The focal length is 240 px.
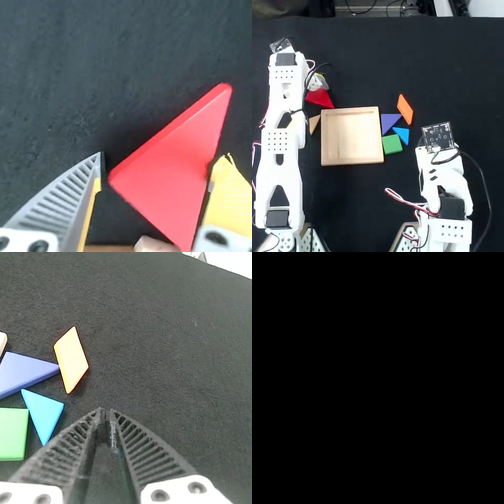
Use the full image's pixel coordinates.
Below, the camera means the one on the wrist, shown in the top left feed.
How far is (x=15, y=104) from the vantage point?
108 millimetres

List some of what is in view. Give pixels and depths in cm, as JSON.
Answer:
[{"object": "red triangle", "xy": [175, 183], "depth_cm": 12.2}]

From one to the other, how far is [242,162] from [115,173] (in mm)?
67

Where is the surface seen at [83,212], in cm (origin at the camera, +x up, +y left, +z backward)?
(-3.4, 1.6, -9.3)

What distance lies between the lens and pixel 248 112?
0.383 ft

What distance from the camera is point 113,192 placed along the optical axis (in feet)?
0.43

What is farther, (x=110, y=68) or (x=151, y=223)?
(x=151, y=223)

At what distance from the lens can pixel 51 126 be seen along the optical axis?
11.4 centimetres

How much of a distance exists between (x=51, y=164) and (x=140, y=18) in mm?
81

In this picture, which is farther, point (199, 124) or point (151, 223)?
point (151, 223)

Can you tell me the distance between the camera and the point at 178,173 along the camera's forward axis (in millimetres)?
120

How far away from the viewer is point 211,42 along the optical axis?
0.10 meters

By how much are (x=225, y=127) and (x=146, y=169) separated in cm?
4.4

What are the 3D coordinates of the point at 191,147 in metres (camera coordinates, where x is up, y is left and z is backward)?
(-0.010, -0.031, -0.114)

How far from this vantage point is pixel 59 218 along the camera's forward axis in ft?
0.27

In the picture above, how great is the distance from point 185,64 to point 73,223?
79 millimetres

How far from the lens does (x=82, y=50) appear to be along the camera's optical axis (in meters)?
0.10
